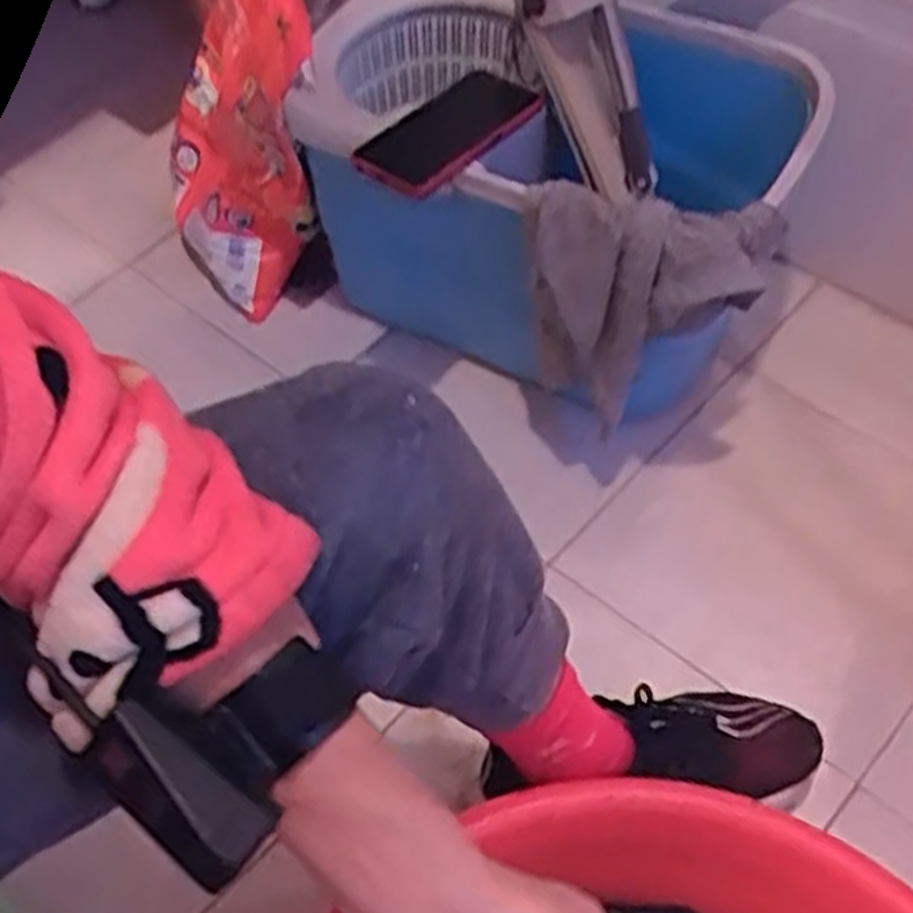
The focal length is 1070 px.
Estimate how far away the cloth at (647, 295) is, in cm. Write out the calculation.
Edge pixels: (525, 225), (785, 225)
Actual span: about 20.5 cm
Apparent span = 785 - 525 = 260 px
Depth = focal length * actual span / apparent span = 1070 * 20.5 / 260 = 84.4 cm
